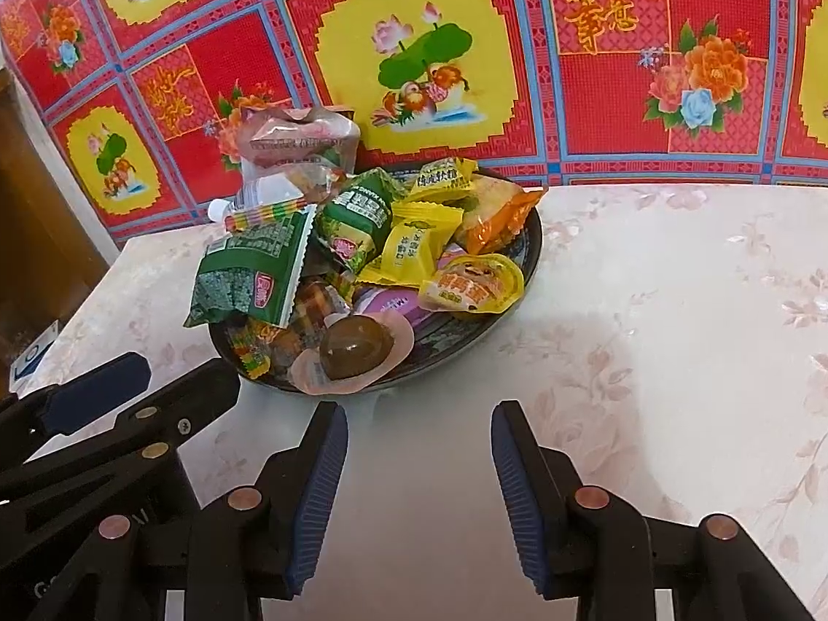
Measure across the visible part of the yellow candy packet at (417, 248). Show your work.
Real span ~ 2.3 cm
Edge pixels: (388, 235), (439, 258)
Span in pixels = sqrt((439 - 388)**2 + (258 - 235)**2) = 56 px
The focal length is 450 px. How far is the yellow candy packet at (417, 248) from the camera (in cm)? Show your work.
Depth = focal length * real span / span in pixels = 450 * 2.3 / 56 = 18.5 cm
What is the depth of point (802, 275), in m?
0.155
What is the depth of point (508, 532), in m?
0.126
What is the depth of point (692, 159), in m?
0.229
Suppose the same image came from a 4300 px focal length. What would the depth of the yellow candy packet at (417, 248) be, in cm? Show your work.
Depth = focal length * real span / span in pixels = 4300 * 2.3 / 56 = 176.6 cm
